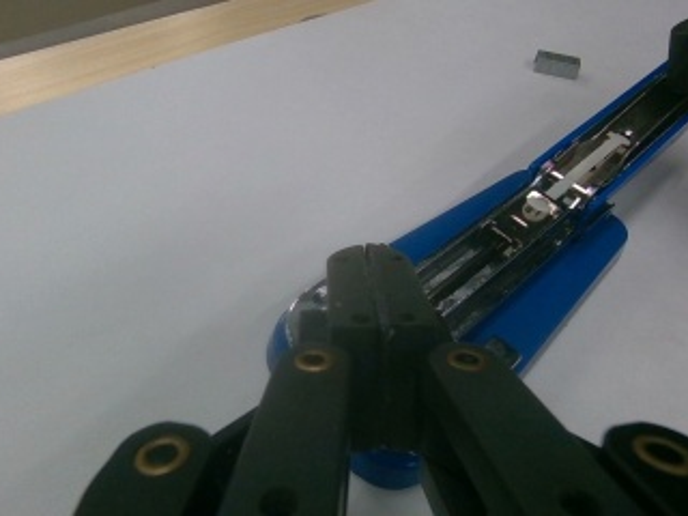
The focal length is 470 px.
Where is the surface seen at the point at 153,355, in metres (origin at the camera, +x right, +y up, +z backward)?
(-0.055, -0.028, -0.132)

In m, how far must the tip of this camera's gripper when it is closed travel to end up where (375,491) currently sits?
0.050

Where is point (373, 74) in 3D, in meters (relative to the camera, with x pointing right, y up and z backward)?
(0.015, 0.100, -0.254)

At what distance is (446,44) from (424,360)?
0.864 feet

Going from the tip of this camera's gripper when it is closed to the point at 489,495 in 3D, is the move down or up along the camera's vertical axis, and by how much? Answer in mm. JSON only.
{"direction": "down", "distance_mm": 19}

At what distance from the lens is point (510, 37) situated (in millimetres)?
302

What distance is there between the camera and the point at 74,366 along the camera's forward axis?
12.6cm

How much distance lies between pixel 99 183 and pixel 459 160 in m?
0.150

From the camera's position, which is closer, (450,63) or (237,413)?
(237,413)

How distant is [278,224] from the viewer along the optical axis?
0.172 meters

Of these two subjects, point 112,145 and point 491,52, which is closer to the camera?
point 112,145

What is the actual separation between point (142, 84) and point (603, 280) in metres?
0.220

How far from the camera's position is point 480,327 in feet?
0.425

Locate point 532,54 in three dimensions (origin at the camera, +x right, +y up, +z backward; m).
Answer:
(0.114, 0.124, -0.289)

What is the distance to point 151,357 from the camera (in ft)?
0.429

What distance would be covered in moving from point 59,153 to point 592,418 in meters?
0.213

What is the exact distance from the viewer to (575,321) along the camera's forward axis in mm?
156

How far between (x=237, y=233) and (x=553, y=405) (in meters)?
0.115

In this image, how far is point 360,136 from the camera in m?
0.214

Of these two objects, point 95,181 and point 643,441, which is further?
point 95,181

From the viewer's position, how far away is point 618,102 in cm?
19.0

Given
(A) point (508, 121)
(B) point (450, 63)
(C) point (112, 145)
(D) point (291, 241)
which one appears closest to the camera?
(D) point (291, 241)

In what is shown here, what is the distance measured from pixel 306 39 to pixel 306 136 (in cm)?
10.0

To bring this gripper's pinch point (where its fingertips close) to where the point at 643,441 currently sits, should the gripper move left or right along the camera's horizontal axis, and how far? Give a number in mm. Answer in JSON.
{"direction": "right", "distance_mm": 34}

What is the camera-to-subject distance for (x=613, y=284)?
0.169 metres

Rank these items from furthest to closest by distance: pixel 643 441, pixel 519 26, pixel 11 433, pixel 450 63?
pixel 519 26, pixel 450 63, pixel 11 433, pixel 643 441

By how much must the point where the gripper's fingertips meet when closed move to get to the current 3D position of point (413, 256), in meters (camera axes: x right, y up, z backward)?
(0.018, 0.008, -0.034)
